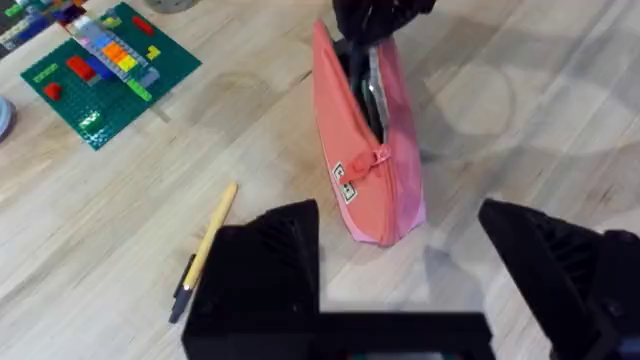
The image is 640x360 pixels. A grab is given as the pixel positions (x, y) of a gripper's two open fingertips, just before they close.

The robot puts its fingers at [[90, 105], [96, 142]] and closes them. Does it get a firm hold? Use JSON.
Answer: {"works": true}

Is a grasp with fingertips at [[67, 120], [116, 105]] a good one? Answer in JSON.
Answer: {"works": false, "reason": "slips"}

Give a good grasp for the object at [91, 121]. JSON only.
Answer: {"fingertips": [[70, 133], [119, 114]]}

